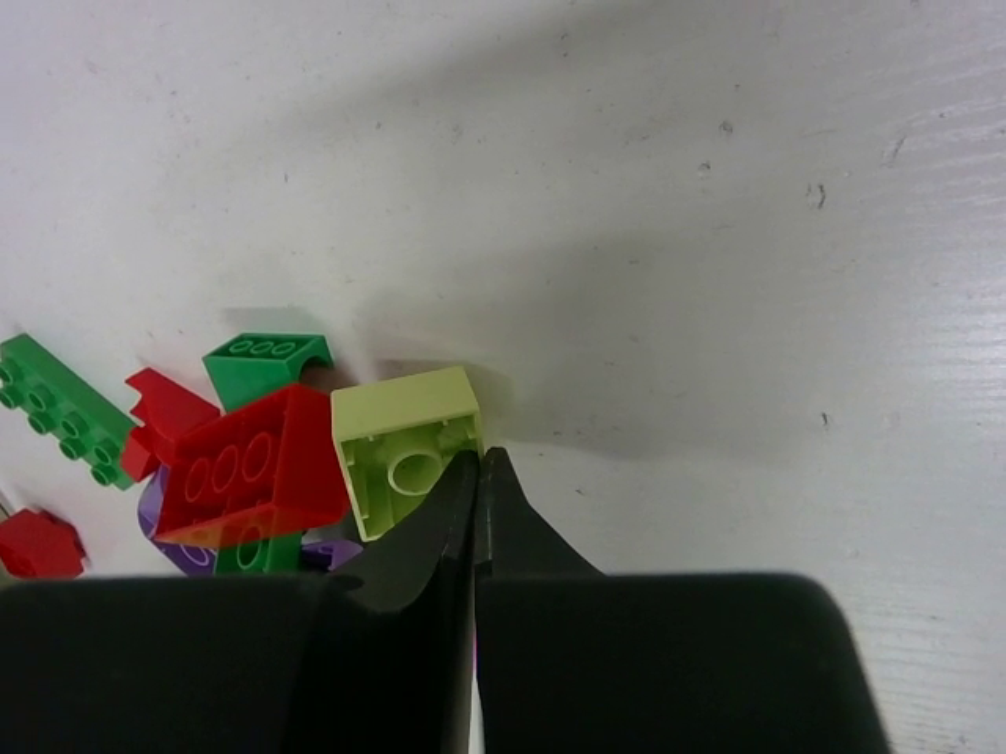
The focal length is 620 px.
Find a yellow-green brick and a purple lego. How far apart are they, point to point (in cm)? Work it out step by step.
Yellow-green brick: pixel (400, 431), depth ≈ 14.5 cm
Purple lego: pixel (197, 561), depth ≈ 21.8 cm
Difference in the image plane ≈ 10.0 cm
Depth difference = 21.8 - 14.5 = 7.3 cm
Total distance = √(difference in the image plane² + depth difference²) = √(10.0² + 7.3²) = 12.4 cm
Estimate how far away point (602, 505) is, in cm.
15.9
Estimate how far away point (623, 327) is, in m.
0.132
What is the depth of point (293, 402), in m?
0.153
